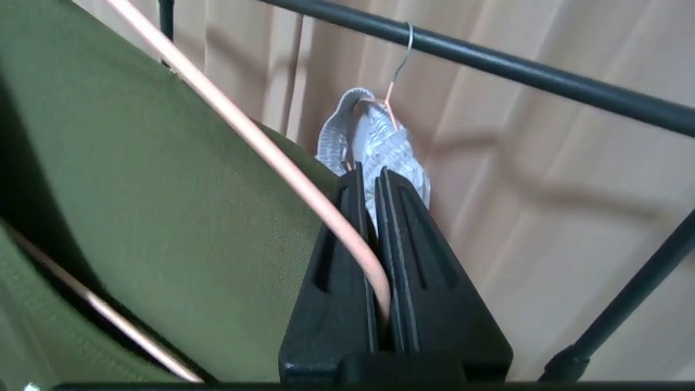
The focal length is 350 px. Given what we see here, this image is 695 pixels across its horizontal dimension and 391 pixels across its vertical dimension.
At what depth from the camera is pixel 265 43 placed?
24.67 inches

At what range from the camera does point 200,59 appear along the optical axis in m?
0.768
